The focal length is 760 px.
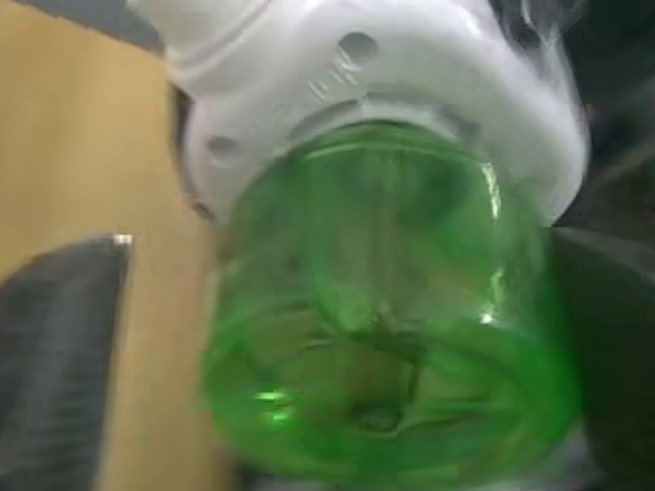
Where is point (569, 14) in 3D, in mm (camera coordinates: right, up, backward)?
(37, 36, -117)

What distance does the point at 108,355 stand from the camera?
3.19 inches

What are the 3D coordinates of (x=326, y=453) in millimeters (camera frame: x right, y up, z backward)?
(0, -25, -94)

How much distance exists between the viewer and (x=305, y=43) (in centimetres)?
9.2

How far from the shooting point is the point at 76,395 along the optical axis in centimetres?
7.0

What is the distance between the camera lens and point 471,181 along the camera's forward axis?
0.090 meters

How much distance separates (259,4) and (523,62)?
0.035 m

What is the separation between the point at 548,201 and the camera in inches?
4.42

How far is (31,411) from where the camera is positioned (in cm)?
6.2

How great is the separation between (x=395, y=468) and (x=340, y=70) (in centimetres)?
5.0

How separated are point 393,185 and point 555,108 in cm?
3.0

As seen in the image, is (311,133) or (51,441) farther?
(311,133)

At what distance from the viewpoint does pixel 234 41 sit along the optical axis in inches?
3.68

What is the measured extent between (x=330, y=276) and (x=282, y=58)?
29 mm

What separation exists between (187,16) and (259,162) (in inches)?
0.82

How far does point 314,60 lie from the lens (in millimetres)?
93

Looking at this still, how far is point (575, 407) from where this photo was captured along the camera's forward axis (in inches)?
3.55

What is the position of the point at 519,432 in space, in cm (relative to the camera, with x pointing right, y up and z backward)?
(2.2, -2.2, -9.2)

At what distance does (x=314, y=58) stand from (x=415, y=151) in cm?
1.7

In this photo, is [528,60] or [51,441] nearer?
[51,441]
